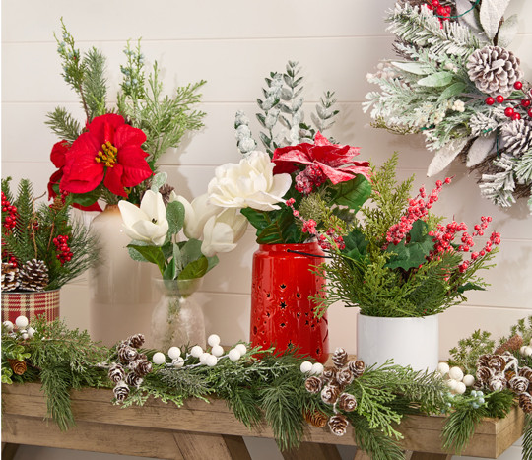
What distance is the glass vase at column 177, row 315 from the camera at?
Roughly 1.70 m from the viewpoint.
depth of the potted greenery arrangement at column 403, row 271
Approximately 1.48 m.
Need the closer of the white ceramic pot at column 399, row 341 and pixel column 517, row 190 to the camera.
Looks like the white ceramic pot at column 399, row 341.
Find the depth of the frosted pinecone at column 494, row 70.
About 1.67 m from the camera.
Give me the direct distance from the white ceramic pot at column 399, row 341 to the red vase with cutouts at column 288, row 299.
That's roughly 0.22 m.
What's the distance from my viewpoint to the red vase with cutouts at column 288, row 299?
The camera is 1.63 m from the red vase with cutouts at column 288, row 299.
